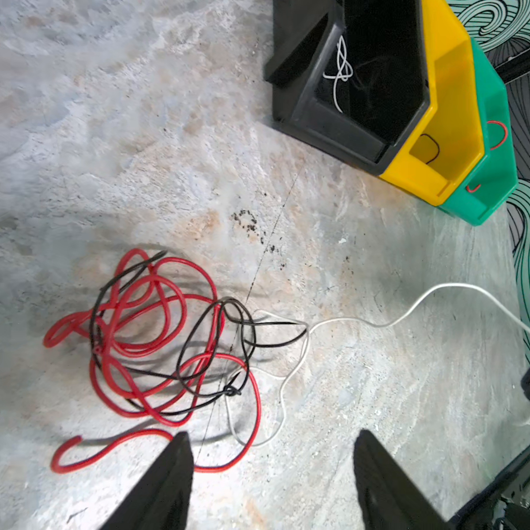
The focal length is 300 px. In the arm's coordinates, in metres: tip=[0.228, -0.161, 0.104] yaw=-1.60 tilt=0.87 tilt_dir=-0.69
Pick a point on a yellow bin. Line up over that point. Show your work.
Yellow bin: at (442, 149)
Going straight down, the gripper lands at: (167, 394)
Gap right in the image ≈ 0.292 m
Gap up in the image ≈ 0.229 m
Image right, in the arm's axes = (cos(yaw), sin(yaw)) = (cos(-1.60), sin(-1.60)) = (-0.029, -1.000)
Image up, in the arm's axes = (-sin(yaw), cos(yaw)) = (1.000, -0.029)
Move = gap right * image right + gap up * image up = 0.292 * (-0.029, -1.000) + 0.229 * (1.000, -0.029) = (0.221, -0.299) m
Target = tip + move = (0.228, -0.161) + (0.221, -0.299) = (0.449, -0.460) m
Length of the move = sqrt(0.221^2 + (-0.299)^2) = 0.372 m
Already lined up (within 0.02 m)? 0.372 >= 0.02, so no
